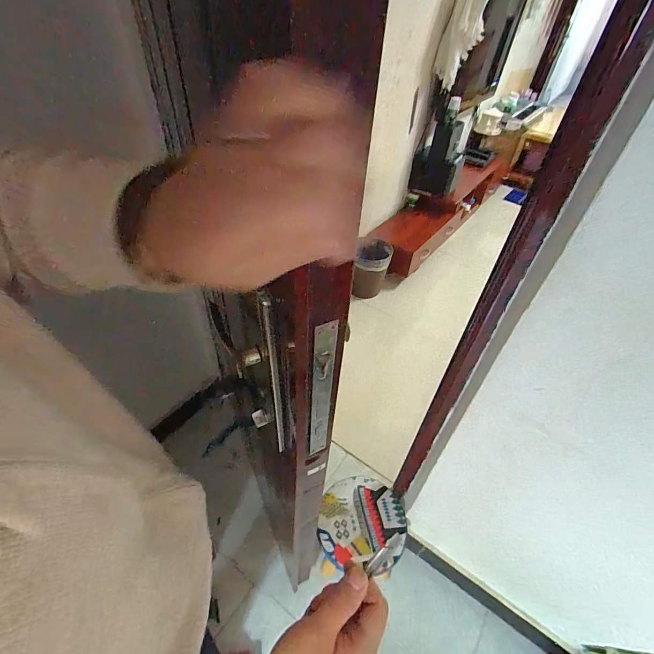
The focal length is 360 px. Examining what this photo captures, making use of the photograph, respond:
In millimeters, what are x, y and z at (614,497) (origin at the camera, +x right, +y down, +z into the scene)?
(481, 286, 604)

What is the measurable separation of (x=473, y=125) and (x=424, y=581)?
94.65 inches

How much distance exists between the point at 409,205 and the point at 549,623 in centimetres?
181.1

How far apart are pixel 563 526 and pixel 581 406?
0.370 meters

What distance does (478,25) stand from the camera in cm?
136.1

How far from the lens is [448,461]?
2.666ft

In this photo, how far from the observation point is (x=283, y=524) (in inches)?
46.19

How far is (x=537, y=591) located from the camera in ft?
2.894

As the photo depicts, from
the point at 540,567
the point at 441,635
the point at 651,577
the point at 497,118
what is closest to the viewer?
the point at 651,577

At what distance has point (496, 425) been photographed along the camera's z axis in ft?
2.154

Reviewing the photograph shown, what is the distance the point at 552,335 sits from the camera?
0.506 meters

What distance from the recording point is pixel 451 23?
5.300 feet

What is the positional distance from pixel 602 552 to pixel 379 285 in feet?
4.362

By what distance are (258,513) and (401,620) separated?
528 millimetres

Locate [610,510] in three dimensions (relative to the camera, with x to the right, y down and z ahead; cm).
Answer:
(49.2, 31.8, 62.6)

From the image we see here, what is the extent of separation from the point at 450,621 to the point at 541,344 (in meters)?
0.953

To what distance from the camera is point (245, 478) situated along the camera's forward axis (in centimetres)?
125.2

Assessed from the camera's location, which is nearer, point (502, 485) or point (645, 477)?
point (645, 477)

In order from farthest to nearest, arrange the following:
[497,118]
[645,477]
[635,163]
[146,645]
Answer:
[497,118] → [645,477] → [635,163] → [146,645]

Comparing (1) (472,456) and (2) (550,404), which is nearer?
(2) (550,404)

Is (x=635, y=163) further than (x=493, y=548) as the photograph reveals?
No

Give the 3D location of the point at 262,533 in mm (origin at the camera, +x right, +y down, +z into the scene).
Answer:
(-209, 668, 1164)

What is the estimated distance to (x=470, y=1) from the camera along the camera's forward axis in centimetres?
146.9
